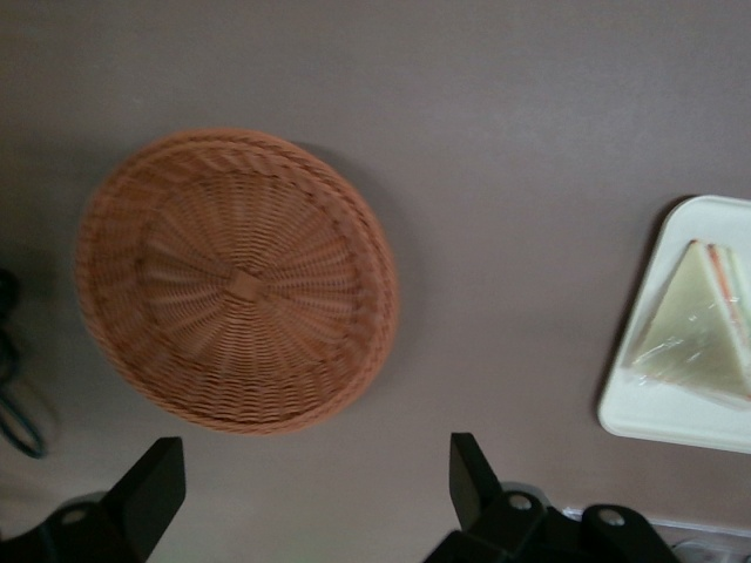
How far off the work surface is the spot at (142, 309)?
Its height is 1.9 centimeters.
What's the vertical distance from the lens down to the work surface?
The camera is at 43.7 centimeters.
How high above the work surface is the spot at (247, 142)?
Its height is 5.6 centimeters.
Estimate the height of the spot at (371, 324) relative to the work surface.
Its height is 4.2 centimeters.
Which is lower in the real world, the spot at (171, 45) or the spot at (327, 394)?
It's the spot at (171, 45).
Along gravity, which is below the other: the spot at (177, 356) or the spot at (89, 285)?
It's the spot at (177, 356).
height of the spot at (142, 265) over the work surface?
Its height is 1.5 centimeters.
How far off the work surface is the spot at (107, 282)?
It's 4.0 centimeters up.
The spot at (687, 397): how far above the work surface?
Its height is 0.0 centimeters.
